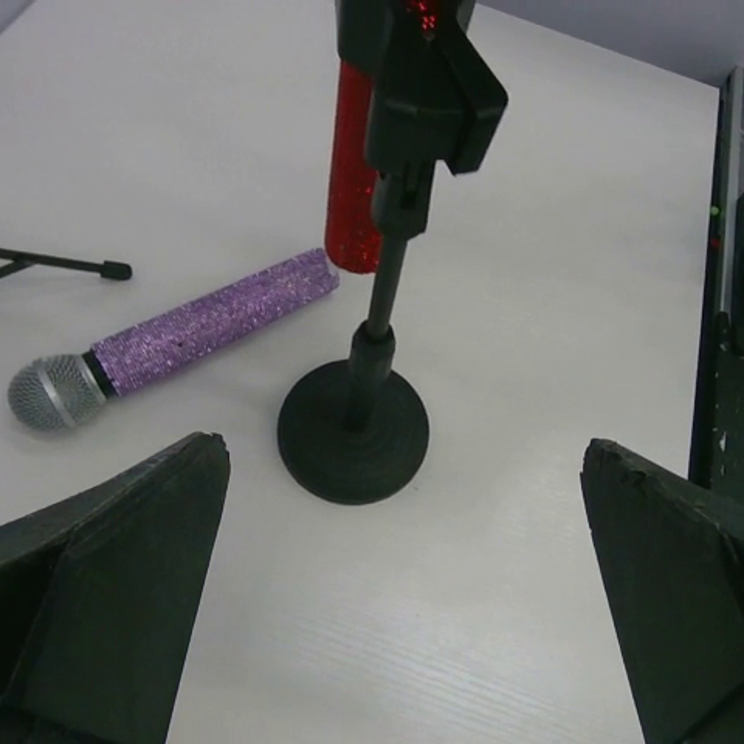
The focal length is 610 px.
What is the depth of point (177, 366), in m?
0.429
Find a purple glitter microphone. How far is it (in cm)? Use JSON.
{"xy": [59, 391], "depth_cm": 38.2}
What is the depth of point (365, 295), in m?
0.501
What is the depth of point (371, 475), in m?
0.427
